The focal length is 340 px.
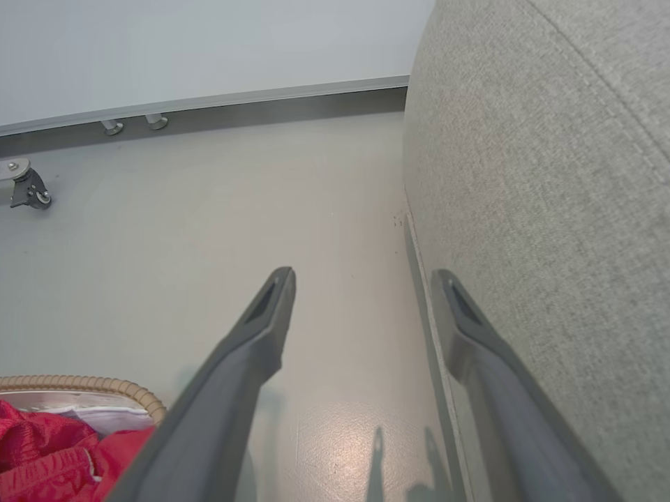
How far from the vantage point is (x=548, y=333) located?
123 mm

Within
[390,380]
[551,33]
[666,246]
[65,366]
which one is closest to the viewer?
[666,246]

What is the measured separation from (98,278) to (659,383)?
1.974ft

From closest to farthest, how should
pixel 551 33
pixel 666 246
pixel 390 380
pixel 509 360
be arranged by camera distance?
pixel 509 360 < pixel 666 246 < pixel 551 33 < pixel 390 380

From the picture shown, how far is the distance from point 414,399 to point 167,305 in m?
0.34

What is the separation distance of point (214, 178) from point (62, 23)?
29.7 centimetres

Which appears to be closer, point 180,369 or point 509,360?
point 509,360

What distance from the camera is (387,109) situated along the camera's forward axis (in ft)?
2.06

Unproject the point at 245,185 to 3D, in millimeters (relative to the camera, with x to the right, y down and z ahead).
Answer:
(-147, -108, 570)

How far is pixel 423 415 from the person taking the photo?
354mm

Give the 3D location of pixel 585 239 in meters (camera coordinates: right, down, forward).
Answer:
(0.086, -0.004, 0.114)

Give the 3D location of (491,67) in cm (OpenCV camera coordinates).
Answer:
(8.1, -9.6, 17.3)

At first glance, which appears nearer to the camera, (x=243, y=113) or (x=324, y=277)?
(x=324, y=277)

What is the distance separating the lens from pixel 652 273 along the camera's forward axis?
94mm

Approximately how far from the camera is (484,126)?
0.564 ft

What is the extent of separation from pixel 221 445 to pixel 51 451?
0.980ft

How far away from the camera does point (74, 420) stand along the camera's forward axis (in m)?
0.29

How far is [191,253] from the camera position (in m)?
0.51

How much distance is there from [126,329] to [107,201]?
0.839 feet

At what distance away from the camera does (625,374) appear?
0.317 feet

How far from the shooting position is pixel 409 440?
343 millimetres

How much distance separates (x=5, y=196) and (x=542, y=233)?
2.811 ft

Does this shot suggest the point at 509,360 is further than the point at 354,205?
No
